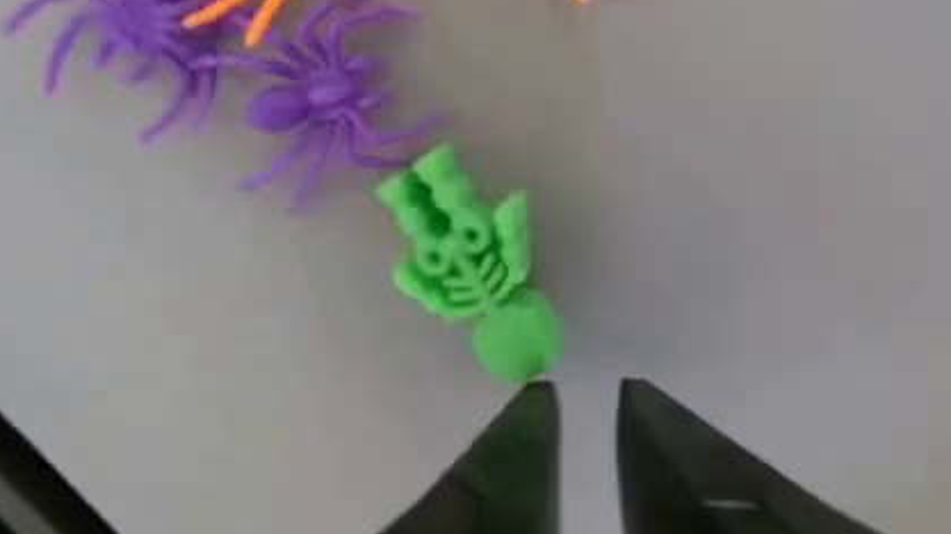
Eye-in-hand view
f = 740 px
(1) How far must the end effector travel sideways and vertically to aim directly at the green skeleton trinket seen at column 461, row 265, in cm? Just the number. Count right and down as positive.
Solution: [-2.0, -2.0]
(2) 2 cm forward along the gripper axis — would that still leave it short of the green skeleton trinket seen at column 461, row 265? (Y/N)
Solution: N
